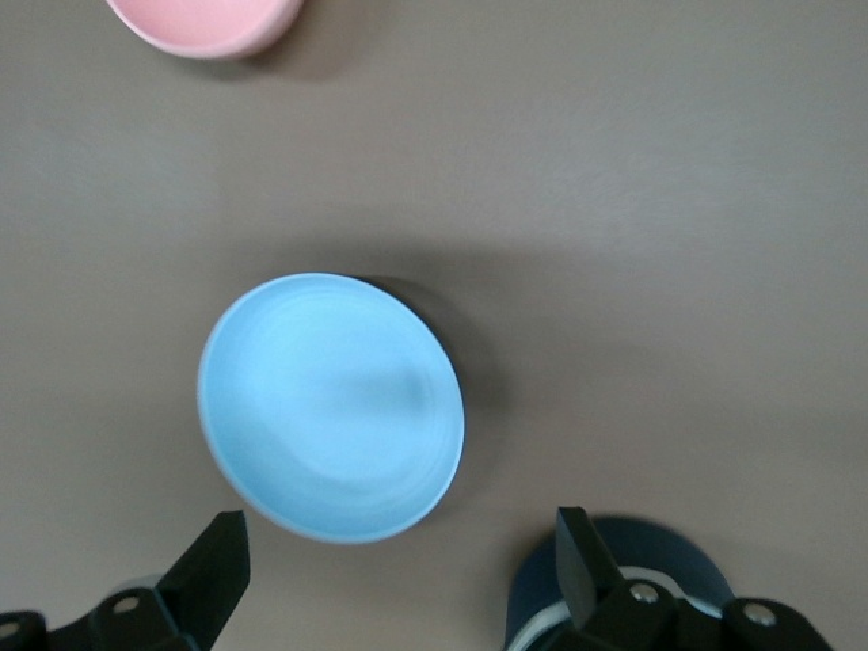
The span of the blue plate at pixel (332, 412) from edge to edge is 0.192 m.
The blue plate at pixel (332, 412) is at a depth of 0.389 m.
